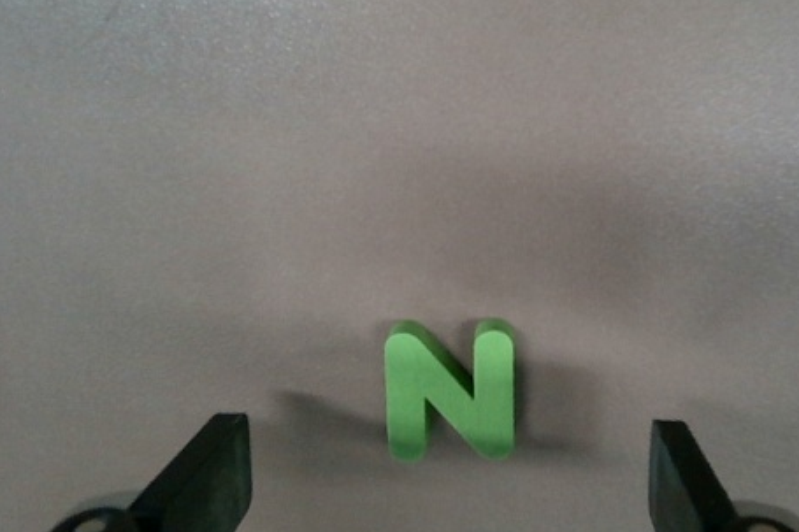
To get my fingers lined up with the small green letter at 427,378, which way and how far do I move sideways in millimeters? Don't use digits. Left: five millimetres.
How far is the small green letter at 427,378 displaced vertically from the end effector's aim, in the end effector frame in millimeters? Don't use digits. Up: twenty millimetres.
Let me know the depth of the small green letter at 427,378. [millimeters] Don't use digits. One hundred fifty-six millimetres.
